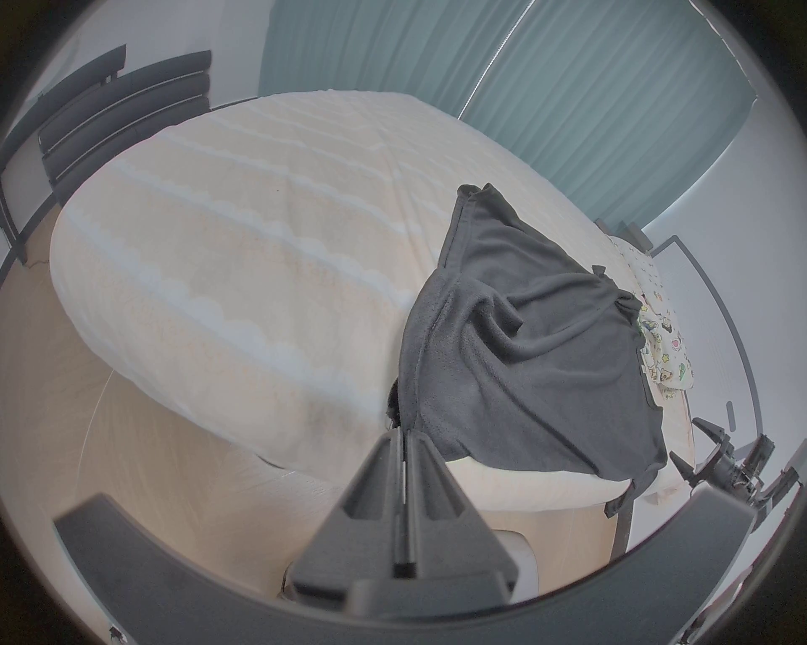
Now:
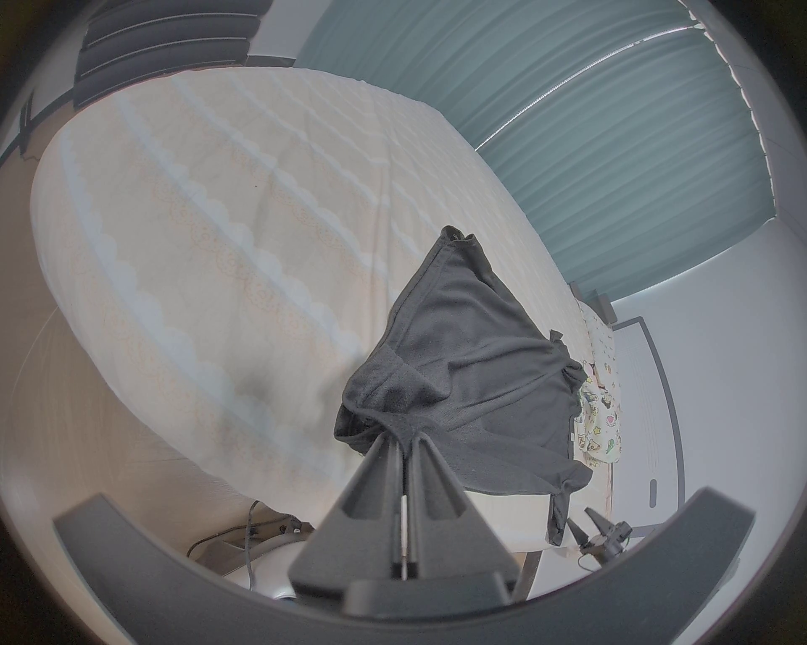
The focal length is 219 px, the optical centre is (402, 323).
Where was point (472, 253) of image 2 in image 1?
[494, 202]
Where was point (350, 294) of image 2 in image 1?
[395, 258]
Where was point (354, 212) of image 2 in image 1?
[374, 191]
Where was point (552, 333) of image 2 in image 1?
[595, 268]
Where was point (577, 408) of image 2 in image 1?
[641, 339]
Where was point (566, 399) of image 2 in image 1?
[627, 331]
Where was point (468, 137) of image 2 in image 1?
[446, 108]
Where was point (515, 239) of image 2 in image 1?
[528, 187]
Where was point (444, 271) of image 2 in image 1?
[474, 224]
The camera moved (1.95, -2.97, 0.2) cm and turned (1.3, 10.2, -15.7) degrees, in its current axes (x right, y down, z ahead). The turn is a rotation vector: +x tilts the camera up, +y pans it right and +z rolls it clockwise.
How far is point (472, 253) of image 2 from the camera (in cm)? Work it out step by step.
Match in image 1: (494, 202)
Lens distortion: too large to triangulate
Depth by eye ~ 28.1 cm
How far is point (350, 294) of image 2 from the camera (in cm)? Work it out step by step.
Match in image 1: (395, 258)
Lens distortion: small
With the camera's turn undone = (395, 258) rotated by (-1.3, -10.2, 15.7) degrees = (374, 258)
Shift in y = 258 - 294 = -36 px
Pixels from centre = 258 - 323 = -65 px
Depth = (focal length * move down - pixels from centre * move ahead) / shift = (219 * (-2.97) - (-65) * 0.2) / (-36) = (-650.43 - (-13)) / (-36) = -637.43 / (-36) = 17.7 cm
